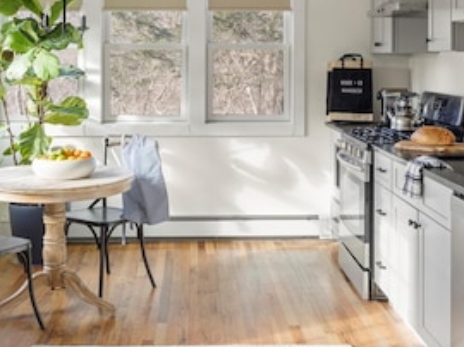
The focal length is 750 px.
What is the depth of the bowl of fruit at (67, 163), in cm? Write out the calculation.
Endpoints: (30, 164), (95, 164)
Actual span ≈ 34.7 cm
Span in the image = 95 − 30 = 65 px
Depth = focal length × actual span ÷ span in the image = 750 × 34.7 ÷ 65 = 400.4 cm
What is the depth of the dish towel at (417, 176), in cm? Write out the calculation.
Endpoints: (403, 191), (441, 159)
Actual span ≈ 24.0 cm
Span in the image = √((441 − 403)² + (191 − 159)²) = 50 px
Depth = focal length × actual span ÷ span in the image = 750 × 24.0 ÷ 50 = 360.0 cm
